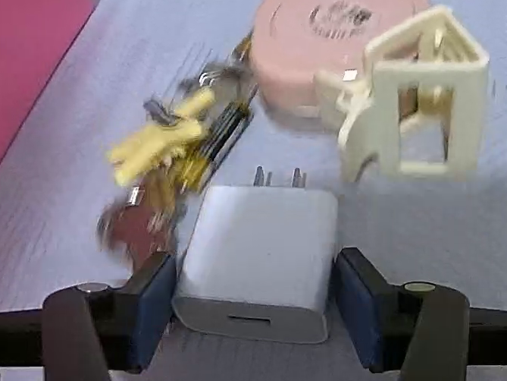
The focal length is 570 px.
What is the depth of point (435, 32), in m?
0.181
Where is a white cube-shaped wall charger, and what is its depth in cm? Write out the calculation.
Pixel: (261, 247)
Edge pixels: (248, 337), (262, 186)
Size in the image = sqrt((262 - 248)**2 + (337 - 186)**2) = 152 px
True size ~ 3.9 cm
Distance = focal length * true size / size in the image = 570 * 3.9 / 152 = 14.6 cm
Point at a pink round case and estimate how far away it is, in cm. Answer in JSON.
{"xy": [312, 23], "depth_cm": 21.6}
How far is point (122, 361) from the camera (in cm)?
9.3
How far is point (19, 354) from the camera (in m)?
0.084
